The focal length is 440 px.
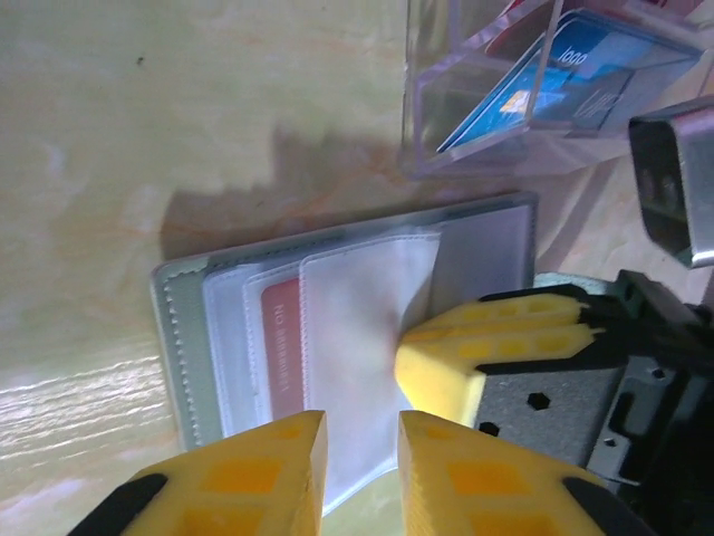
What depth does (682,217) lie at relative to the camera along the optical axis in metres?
0.115

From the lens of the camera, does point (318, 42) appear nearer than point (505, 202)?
Yes

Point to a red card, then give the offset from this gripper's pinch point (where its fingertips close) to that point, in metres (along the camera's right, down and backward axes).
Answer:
[280, 350], offset (-0.023, -0.006, -0.032)

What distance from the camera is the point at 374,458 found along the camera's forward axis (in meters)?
0.165

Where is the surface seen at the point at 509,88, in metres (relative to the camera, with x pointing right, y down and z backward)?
(0.043, -0.051, -0.124)

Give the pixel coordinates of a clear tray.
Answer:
[416,99]

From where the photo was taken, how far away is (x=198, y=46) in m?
0.104

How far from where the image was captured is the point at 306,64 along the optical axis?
12.1 cm

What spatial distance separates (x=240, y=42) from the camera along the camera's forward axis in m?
0.109

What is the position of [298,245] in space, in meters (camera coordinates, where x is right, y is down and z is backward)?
(-0.017, -0.007, -0.129)

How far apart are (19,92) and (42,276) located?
0.127ft

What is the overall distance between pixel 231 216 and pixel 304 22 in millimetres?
56

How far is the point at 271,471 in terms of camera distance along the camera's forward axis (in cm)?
6.7

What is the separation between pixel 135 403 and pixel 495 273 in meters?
0.139

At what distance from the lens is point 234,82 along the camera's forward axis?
0.364 ft

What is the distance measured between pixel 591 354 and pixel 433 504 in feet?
0.270

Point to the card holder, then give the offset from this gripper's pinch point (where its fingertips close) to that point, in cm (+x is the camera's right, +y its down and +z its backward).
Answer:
(183, 334), offset (-4.7, -1.2, -2.0)

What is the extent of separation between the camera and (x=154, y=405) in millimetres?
119

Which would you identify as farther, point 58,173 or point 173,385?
point 173,385

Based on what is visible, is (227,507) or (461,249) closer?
(227,507)

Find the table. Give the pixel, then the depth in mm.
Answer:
[169,113], 104 mm
